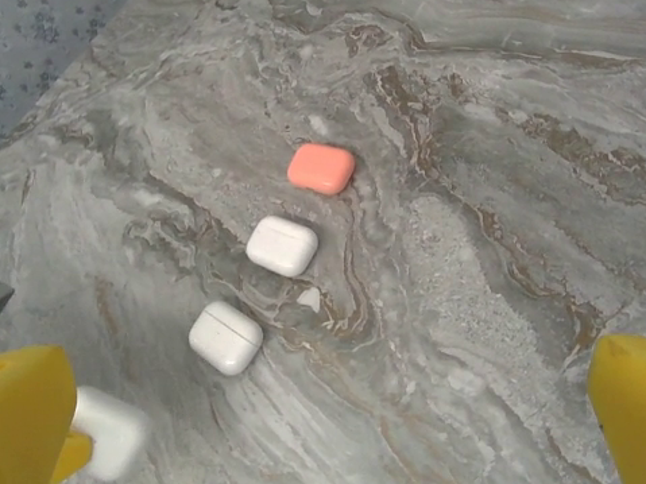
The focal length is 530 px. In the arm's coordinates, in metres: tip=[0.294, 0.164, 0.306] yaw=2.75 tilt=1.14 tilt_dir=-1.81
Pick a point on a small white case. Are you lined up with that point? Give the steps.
Small white case: at (283, 246)
Where the gripper would land if lowered straight down: below the image
Offset right in the image ≈ -0.125 m
Offset up in the image ≈ 0.185 m
Image right, in the arm's axes = (cos(yaw), sin(yaw)) = (cos(2.75), sin(2.75)) = (-0.924, 0.382)
Image up, in the arm's axes = (-sin(yaw), cos(yaw)) = (-0.382, -0.924)
Move = offset right * image right + offset up * image up = -0.125 * (-0.924, 0.382) + 0.185 * (-0.382, -0.924) = (0.045, -0.219) m
New position = tip + move = (0.294, 0.164) + (0.045, -0.219) = (0.339, -0.055) m
Length of the move = sqrt(0.045^2 + (-0.219)^2) = 0.224 m
Lined up (within 0.02 m)? 0.224 >= 0.02, so no
